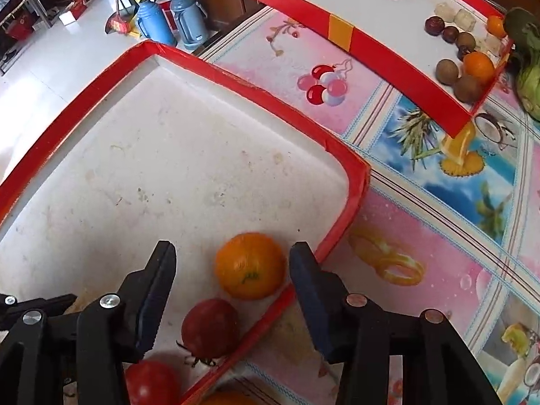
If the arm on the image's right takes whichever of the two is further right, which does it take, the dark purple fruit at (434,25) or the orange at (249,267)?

The dark purple fruit.

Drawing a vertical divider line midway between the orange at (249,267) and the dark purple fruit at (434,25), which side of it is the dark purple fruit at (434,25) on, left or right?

Right.

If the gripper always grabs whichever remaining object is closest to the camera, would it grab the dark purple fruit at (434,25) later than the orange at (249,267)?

Yes.

